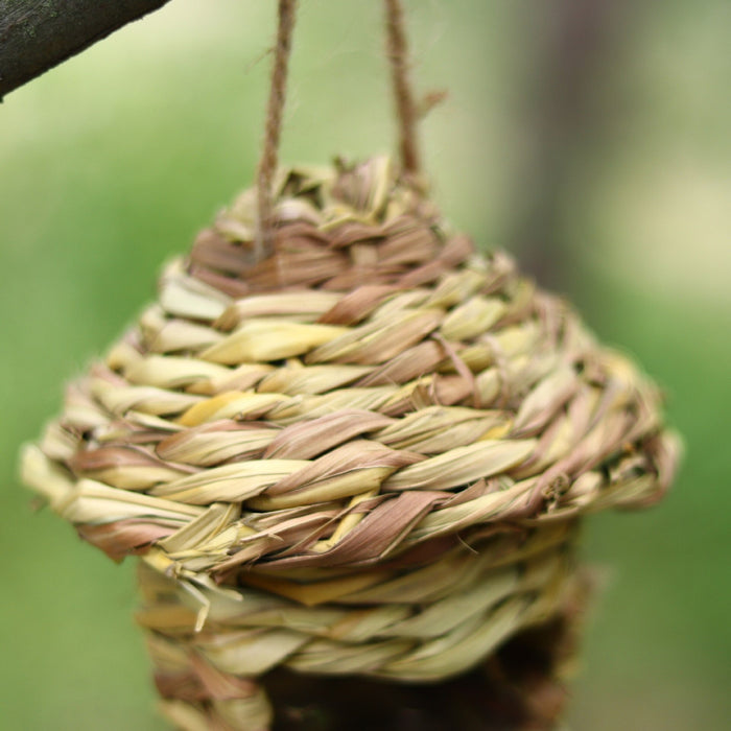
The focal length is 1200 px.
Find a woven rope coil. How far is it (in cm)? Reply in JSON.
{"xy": [347, 450], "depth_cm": 20.5}
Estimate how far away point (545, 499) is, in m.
0.21
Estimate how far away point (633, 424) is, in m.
0.23
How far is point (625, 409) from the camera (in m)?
0.24
